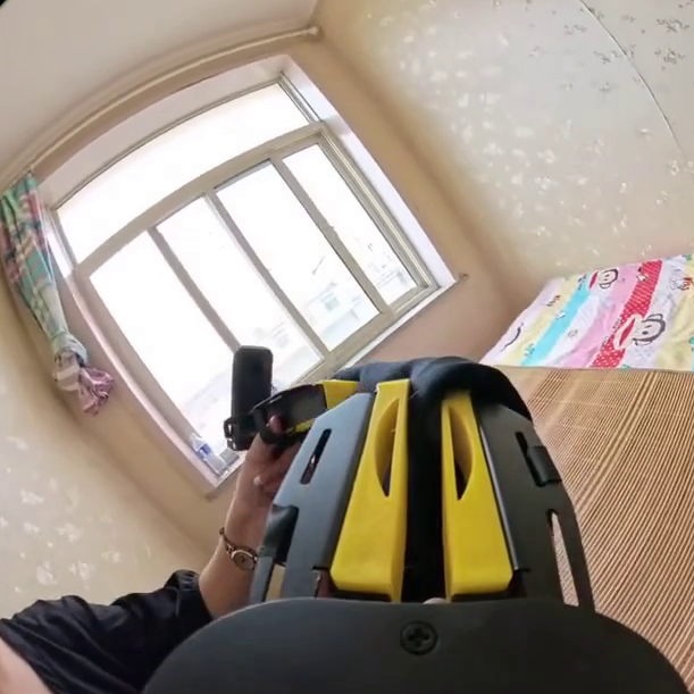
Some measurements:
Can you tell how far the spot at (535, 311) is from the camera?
1.44 m
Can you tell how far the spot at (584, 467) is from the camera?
0.57 m
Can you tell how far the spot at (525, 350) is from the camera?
1.22 m
